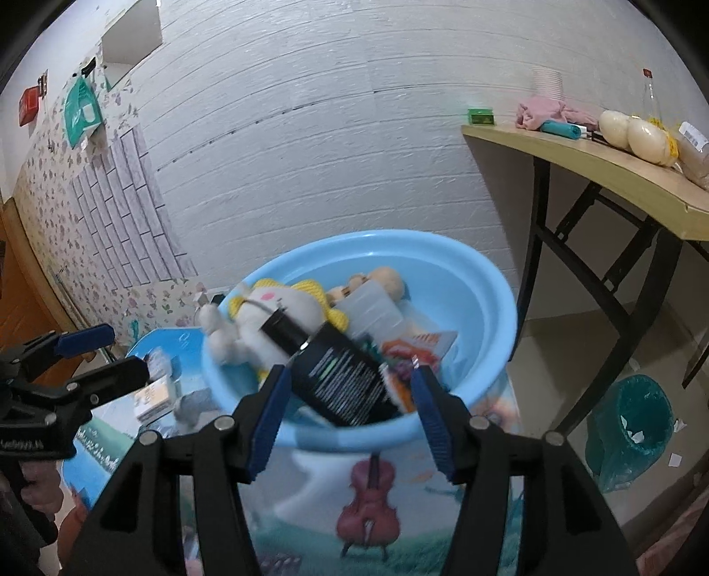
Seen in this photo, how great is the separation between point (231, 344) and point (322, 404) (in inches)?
3.00

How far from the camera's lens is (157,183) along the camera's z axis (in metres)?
0.645

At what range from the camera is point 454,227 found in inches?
26.77

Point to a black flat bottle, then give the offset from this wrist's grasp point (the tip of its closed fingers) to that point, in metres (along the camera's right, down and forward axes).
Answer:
(341, 377), offset (-0.008, 0.020, 0.060)

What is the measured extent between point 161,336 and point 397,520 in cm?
46.0

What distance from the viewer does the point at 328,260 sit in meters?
0.317

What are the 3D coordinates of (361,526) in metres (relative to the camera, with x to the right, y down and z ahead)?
(0.007, 0.162, 0.143)

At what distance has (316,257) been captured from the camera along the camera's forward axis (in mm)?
314

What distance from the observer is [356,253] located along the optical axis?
0.316 metres

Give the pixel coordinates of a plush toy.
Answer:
(270, 310)

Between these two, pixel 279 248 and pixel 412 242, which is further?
pixel 279 248

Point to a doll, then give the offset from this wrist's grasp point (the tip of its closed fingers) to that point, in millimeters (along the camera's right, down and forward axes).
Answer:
(386, 279), offset (34, -56, 149)

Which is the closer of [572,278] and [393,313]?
[393,313]

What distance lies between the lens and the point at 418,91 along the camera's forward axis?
477 mm

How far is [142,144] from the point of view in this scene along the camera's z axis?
559 millimetres

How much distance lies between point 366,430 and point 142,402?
0.298m

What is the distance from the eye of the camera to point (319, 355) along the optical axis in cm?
18.6

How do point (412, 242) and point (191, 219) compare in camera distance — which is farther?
point (191, 219)

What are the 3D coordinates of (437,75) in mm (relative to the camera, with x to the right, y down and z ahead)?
(196, -512, 444)

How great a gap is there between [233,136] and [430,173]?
0.516m

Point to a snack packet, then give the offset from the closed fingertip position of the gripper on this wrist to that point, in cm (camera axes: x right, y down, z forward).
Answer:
[408,350], offset (3.4, -0.4, 3.7)
